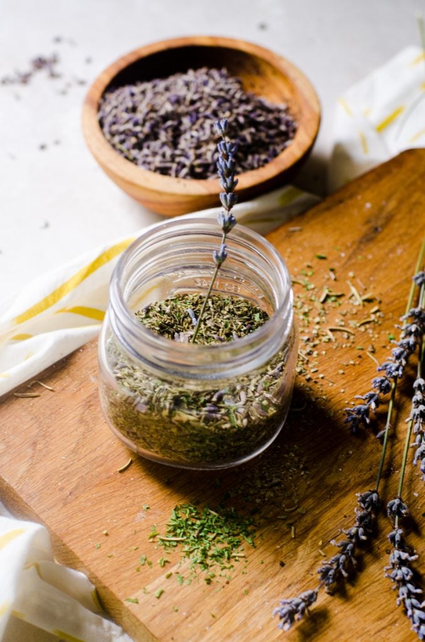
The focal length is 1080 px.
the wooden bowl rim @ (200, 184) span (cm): 11.4
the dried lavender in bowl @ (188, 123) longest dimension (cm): 9.7
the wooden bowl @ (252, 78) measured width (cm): 11.7
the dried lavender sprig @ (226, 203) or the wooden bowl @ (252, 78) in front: dried lavender sprig
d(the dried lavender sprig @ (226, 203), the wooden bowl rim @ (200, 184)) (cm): 12.2
